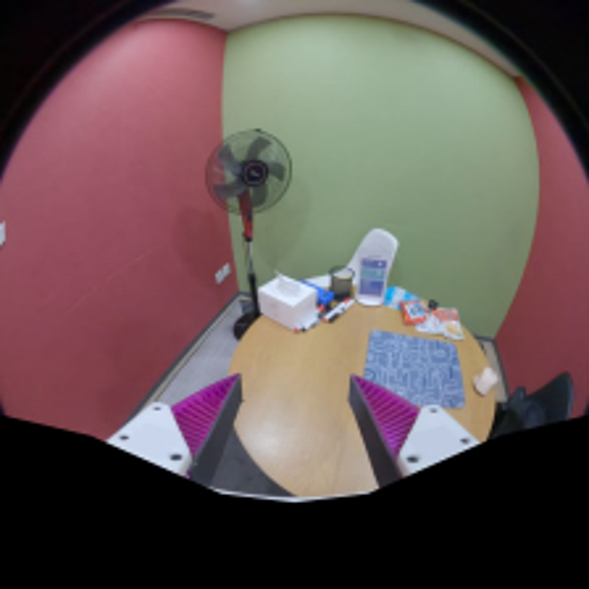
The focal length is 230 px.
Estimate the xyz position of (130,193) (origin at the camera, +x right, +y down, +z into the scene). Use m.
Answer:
(-0.818, -0.499, 0.833)

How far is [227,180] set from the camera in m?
0.99

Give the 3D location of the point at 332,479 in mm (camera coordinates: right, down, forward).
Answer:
(72, 357, 326)

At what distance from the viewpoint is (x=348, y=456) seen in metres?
0.37

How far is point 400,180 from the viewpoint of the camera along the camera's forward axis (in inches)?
46.26

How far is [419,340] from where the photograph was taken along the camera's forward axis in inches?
24.80

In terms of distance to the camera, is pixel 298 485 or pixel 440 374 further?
pixel 440 374

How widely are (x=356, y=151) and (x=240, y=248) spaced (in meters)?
1.15

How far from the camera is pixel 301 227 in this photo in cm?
156.4

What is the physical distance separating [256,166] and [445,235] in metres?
1.23

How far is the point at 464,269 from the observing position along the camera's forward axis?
1.30 m

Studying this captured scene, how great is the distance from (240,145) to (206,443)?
1165 mm

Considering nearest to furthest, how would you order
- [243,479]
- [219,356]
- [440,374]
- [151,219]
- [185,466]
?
1. [185,466]
2. [440,374]
3. [243,479]
4. [151,219]
5. [219,356]

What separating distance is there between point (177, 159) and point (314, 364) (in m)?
1.31

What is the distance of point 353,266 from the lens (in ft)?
4.56

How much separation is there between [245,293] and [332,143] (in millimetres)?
1444

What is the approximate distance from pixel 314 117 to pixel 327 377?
142.2cm

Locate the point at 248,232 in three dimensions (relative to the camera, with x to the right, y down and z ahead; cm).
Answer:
(-26.6, -35.0, 127.0)

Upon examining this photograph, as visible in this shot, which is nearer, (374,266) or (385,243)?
(374,266)

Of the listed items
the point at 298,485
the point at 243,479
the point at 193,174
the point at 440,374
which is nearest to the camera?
the point at 298,485

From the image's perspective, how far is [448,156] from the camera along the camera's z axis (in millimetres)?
966

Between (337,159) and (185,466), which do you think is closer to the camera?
(185,466)

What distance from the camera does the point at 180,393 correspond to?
124.5cm
